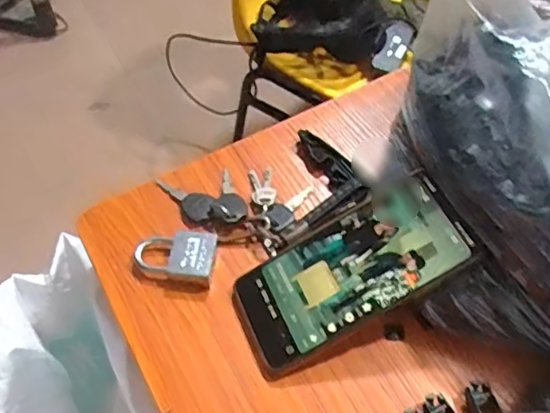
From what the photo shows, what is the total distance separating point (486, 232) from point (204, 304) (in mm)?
204

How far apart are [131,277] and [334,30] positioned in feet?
2.08

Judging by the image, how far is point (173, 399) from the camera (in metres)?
0.40

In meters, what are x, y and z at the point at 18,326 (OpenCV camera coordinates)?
(-0.224, 0.105, 0.509)

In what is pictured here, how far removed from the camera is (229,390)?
39.7 cm

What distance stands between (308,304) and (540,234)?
0.513 ft

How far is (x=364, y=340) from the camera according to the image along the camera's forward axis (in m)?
0.42

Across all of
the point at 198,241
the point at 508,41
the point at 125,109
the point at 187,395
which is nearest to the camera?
the point at 508,41

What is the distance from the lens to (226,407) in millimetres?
394

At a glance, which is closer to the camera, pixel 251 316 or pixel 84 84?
pixel 251 316

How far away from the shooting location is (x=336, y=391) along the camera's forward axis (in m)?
0.40

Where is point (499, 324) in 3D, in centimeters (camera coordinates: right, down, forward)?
(14.7, 7.7, 38.0)

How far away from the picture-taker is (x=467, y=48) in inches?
15.32

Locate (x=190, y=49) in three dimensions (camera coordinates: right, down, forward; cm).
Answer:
(-17.5, -32.8, 121.2)

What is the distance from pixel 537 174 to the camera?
0.34 meters

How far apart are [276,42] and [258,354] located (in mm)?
625

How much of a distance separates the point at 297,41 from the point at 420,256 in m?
0.61

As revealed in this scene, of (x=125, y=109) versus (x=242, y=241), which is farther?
(x=125, y=109)

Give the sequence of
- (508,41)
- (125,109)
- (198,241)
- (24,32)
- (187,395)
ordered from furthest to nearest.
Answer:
(24,32)
(125,109)
(198,241)
(187,395)
(508,41)

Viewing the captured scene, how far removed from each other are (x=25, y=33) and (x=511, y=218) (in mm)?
1525

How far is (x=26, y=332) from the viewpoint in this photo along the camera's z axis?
514 mm

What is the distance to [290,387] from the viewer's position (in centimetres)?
39.7

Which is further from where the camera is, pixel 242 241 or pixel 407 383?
pixel 242 241
